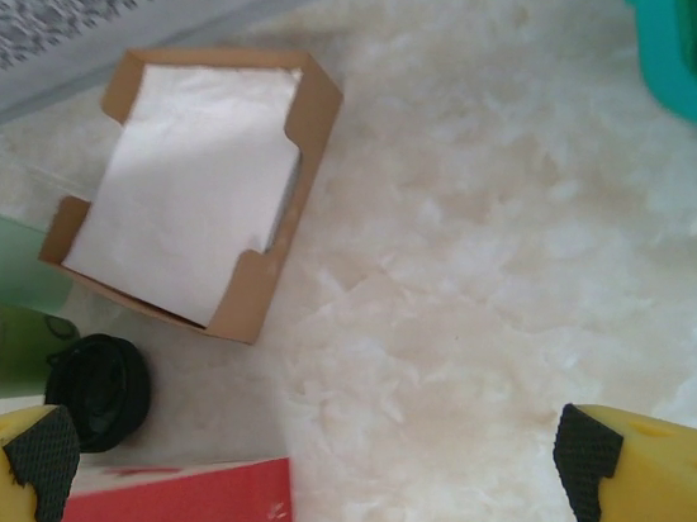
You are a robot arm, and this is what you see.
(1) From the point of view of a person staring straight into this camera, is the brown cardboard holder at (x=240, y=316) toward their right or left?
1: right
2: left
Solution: 1
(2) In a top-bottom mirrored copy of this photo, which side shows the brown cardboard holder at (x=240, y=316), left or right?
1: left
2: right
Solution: 1
